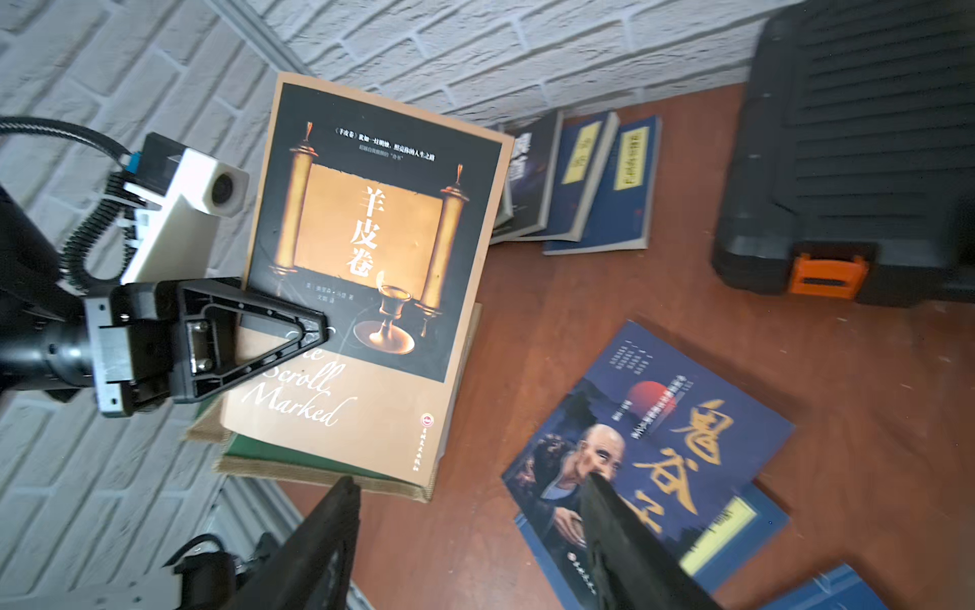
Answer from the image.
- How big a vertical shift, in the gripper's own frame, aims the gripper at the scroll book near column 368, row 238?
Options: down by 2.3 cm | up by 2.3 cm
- up by 2.3 cm
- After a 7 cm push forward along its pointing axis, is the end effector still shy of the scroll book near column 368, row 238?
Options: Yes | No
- Yes
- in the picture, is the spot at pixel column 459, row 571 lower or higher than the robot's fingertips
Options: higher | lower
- lower
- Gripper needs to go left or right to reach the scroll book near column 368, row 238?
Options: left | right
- left
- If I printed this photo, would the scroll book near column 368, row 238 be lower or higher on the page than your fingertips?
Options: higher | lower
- higher
